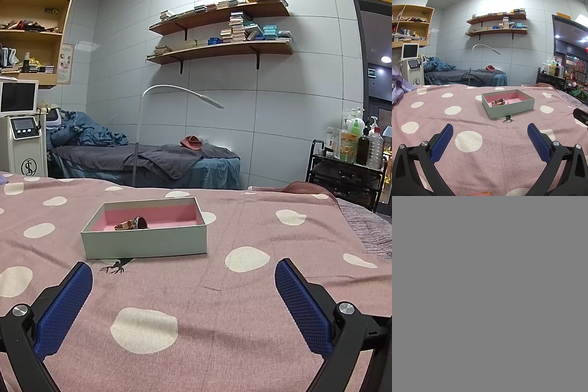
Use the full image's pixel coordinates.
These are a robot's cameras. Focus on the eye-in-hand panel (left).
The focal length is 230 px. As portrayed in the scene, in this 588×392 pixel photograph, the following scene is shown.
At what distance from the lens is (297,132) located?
133.7cm

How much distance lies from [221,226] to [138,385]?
347mm

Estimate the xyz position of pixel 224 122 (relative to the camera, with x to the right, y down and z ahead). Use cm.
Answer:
(21.6, -54.3, 162.8)

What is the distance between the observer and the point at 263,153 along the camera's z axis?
4.944 ft

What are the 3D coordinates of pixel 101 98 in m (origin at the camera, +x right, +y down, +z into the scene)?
(-1.148, -1.212, 2.475)

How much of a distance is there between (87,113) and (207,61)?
1922mm

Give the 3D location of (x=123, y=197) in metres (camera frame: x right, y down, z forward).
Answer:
(-0.203, 0.003, 0.622)

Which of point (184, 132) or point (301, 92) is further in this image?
point (184, 132)

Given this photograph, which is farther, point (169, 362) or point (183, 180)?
point (183, 180)

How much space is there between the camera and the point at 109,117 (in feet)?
7.963

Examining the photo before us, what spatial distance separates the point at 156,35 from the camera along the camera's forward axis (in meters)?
1.814

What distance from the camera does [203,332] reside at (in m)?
0.188

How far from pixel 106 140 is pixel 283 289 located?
2.026 meters

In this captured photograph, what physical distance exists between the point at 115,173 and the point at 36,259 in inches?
41.37

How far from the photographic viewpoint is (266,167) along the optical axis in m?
1.514

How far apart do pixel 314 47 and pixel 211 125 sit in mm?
970

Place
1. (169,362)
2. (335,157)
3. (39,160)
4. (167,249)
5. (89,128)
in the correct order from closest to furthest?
(169,362) < (167,249) < (335,157) < (39,160) < (89,128)

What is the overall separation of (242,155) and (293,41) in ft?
2.995

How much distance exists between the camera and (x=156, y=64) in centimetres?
189.1

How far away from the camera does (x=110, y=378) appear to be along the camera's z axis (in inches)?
5.24

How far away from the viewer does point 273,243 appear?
1.212 feet

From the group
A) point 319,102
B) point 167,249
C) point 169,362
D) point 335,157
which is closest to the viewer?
point 169,362

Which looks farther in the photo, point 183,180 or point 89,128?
point 89,128
